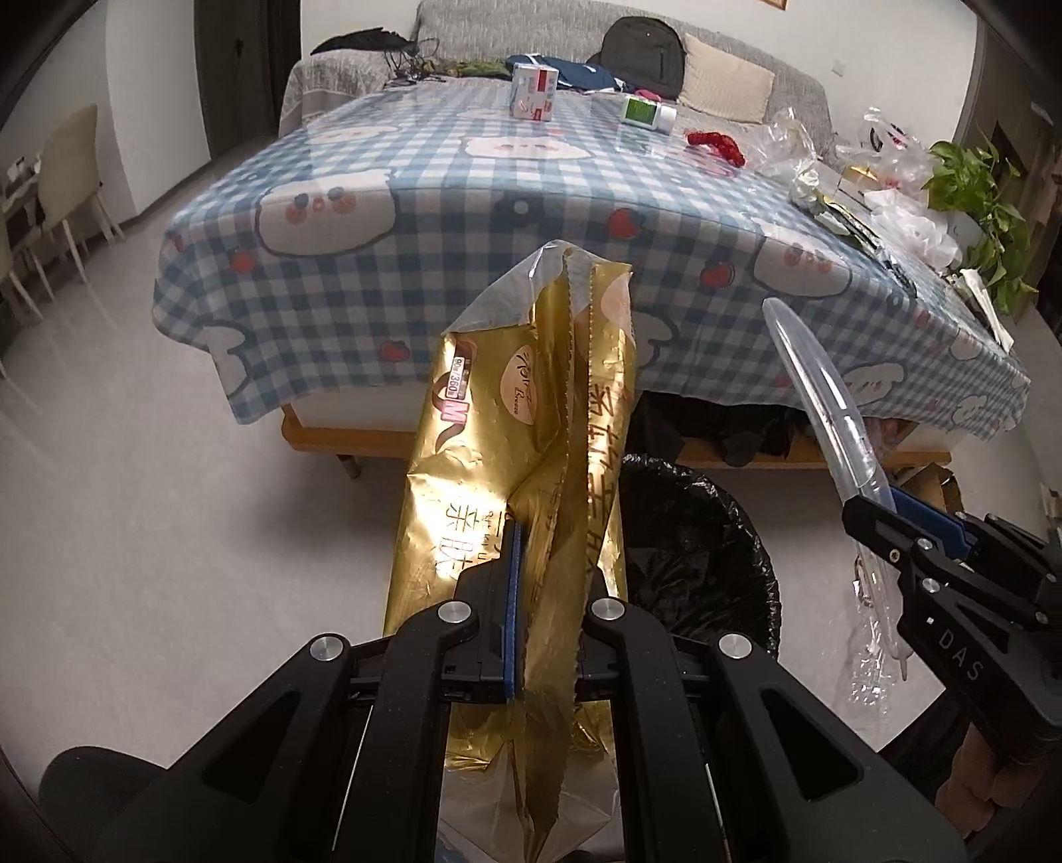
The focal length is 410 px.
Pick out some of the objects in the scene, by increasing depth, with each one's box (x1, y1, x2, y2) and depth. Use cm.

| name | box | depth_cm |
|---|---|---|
| red object | [607, 208, 641, 241] | 22.7 |
| white box | [510, 64, 559, 121] | 31.3 |
| clear plastic bag | [745, 108, 817, 188] | 31.9 |
| red object | [687, 131, 746, 167] | 35.4 |
| black trash can | [619, 454, 781, 659] | 35.9 |

